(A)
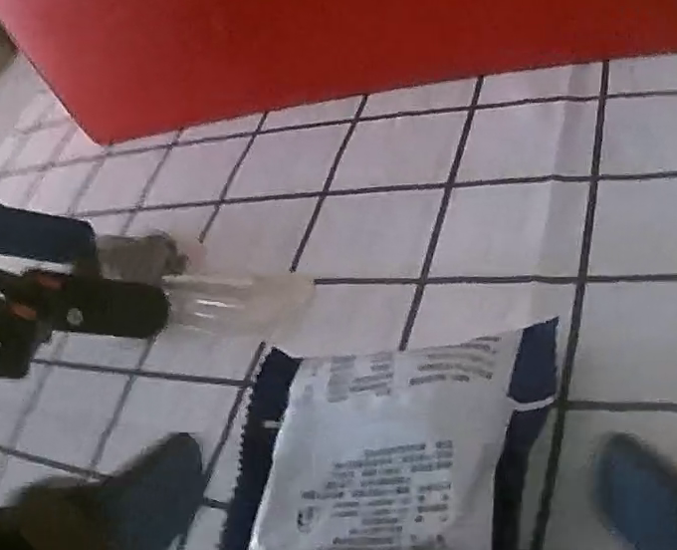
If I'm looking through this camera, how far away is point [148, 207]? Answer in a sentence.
From the lens, point [148, 207] is about 297 mm away.
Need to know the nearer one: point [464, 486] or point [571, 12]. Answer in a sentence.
In this photo, of point [464, 486] and point [571, 12], the one closer to the camera is point [464, 486].
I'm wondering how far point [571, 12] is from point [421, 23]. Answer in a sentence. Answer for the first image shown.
A straight line from point [421, 23] to point [571, 12] would be 52 mm long.
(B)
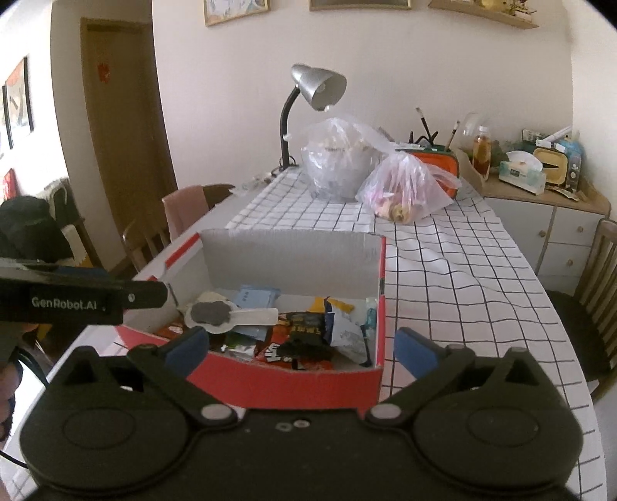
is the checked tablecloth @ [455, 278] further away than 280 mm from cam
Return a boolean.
True
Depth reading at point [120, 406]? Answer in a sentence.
The estimated depth of point [120, 406] from the camera is 50 mm.
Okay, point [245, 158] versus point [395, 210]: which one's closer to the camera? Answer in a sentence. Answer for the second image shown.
Of point [395, 210] and point [245, 158], the one nearer the lens is point [395, 210].
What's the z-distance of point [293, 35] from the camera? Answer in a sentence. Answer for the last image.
The depth of point [293, 35] is 818 mm.
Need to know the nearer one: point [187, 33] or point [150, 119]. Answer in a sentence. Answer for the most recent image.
Weighing point [187, 33] against point [150, 119] for camera distance, the nearer is point [187, 33].
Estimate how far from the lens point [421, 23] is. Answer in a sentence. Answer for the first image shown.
Looking through the camera, point [421, 23] is about 244 mm away.
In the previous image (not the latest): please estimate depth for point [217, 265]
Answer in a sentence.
The range from the camera to point [217, 265] is 255 mm.
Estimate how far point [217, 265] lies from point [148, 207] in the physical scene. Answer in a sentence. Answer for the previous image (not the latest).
Between point [148, 207] and point [217, 265], the distance is 61 mm.
